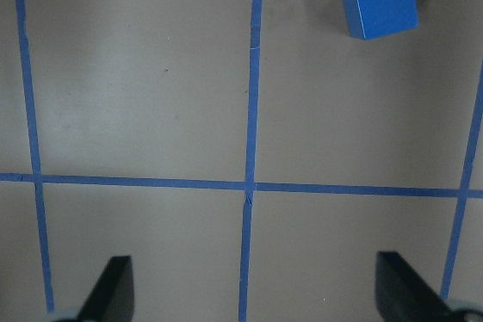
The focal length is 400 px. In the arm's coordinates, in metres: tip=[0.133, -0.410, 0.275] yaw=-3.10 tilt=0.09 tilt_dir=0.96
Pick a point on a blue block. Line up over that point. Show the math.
Blue block: pixel (380, 6)
Going straight down, the gripper lands at: (246, 125)
Error right in the image ≈ 0.118 m
Error up in the image ≈ 0.117 m
Image right, in the arm's axes = (cos(yaw), sin(yaw)) = (cos(-3.10), sin(-3.10)) = (-0.999, -0.042)
Image up, in the arm's axes = (-sin(yaw), cos(yaw)) = (0.042, -0.999)
Move = error right * image right + error up * image up = 0.118 * (-0.999, -0.042) + 0.117 * (0.042, -0.999) = (-0.113, -0.122) m
New position = tip + move = (0.133, -0.410) + (-0.113, -0.122) = (0.020, -0.532) m
Length of the move = sqrt((-0.113)^2 + (-0.122)^2) = 0.166 m
Lined up to begin with (within 0.02 m)? 0.166 >= 0.02, so no
